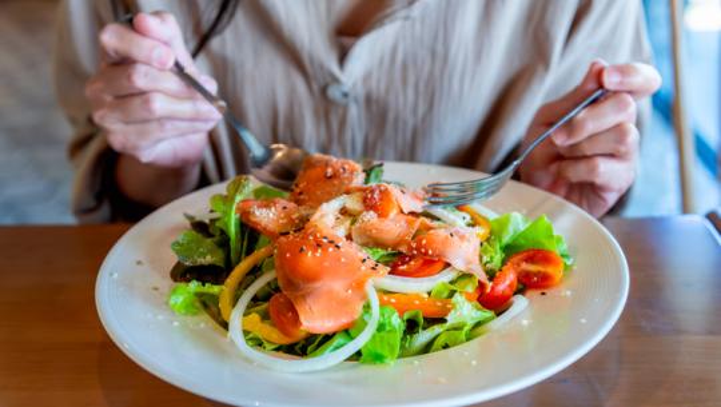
Could you estimate how far the cherry tomato half seen at column 537, row 267 is from the camera?
58.4 cm from the camera.
the sliced white onion seen at column 297, row 362 how wide
Around 6.6 cm across.
Check the length of the salad seen at column 357, row 267.
20.7 cm or so.
Compute the real length of the cherry tomato half seen at column 537, row 267.
I'd guess 3.0 cm.
Is the smoked salmon slice seen at column 323, row 278 more than 9.2 cm wide, edge to edge?
No.
Can you estimate how far the smoked salmon slice seen at column 323, row 278 is from the salad seen at column 357, row 267?
approx 1.9 cm
